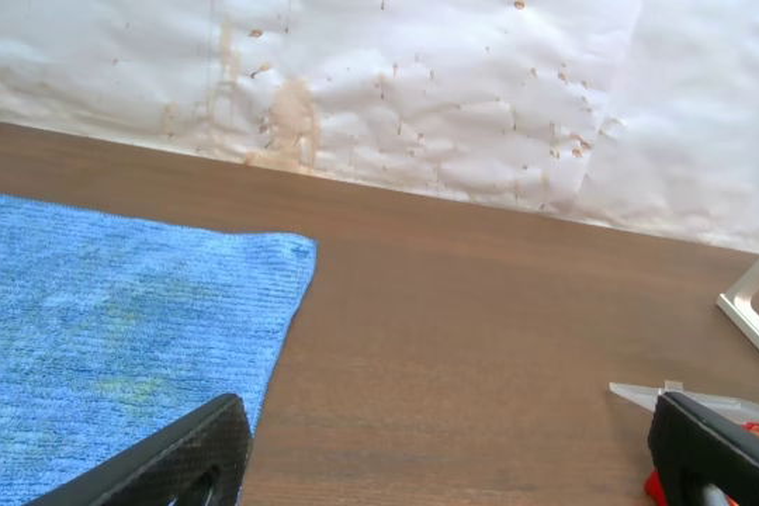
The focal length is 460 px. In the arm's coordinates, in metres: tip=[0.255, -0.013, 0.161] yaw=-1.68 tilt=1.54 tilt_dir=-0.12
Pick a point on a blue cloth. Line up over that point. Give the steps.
Blue cloth: at (146, 304)
Going straight down, the gripper lands: below the picture
Gap right in the picture ≈ -0.200 m
Gap up in the picture ≈ 0.196 m
Picture right, in the arm's axes = (cos(yaw), sin(yaw)) = (cos(-1.68), sin(-1.68)) = (-0.109, -0.994)
Picture up, in the arm's axes = (-sin(yaw), cos(yaw)) = (0.994, -0.109)
Move = gap right × picture right + gap up × picture up = -0.200 × (-0.109, -0.994) + 0.196 × (0.994, -0.109) = (0.217, 0.177) m
New position = tip + move = (0.255, -0.013) + (0.217, 0.177) = (0.472, 0.164) m
Length of the move = √(0.217² + 0.177²) = 0.280 m
Already lined up (within 0.02 m)? 0.280 ≥ 0.02, so no
